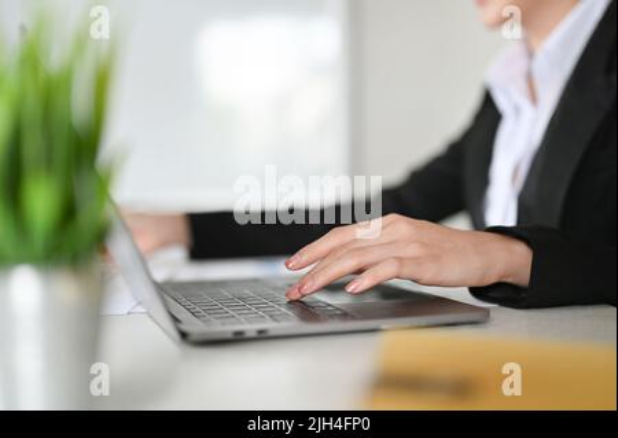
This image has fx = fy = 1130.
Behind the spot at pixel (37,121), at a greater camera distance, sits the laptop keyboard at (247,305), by 25cm.
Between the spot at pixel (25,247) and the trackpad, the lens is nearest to the spot at pixel (25,247).
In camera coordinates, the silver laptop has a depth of 82cm.
